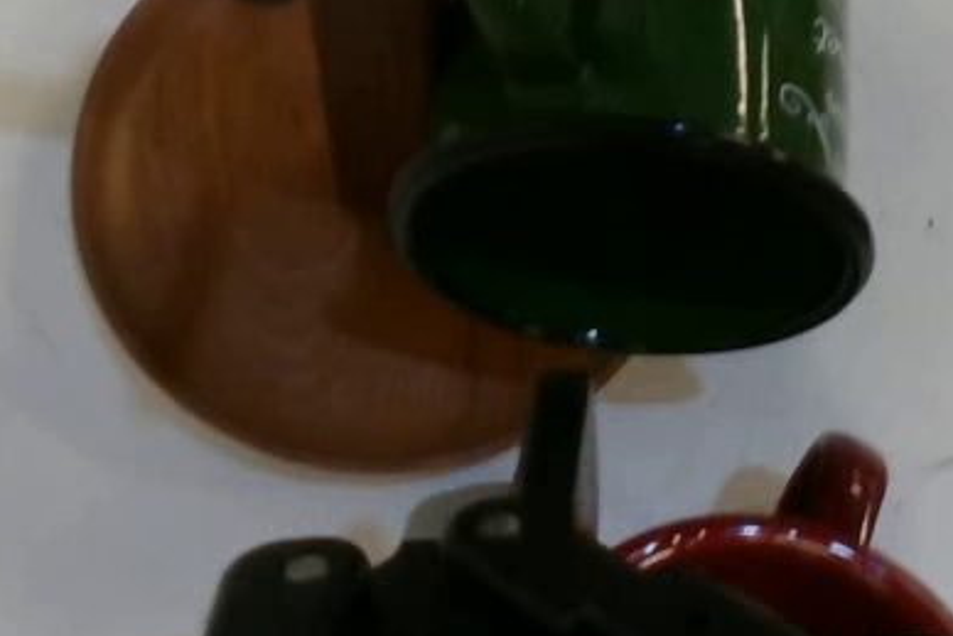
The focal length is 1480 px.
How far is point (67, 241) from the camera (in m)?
0.369
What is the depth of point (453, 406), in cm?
35.9
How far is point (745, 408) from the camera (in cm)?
37.3
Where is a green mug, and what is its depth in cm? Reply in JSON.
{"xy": [622, 187], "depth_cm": 32.0}
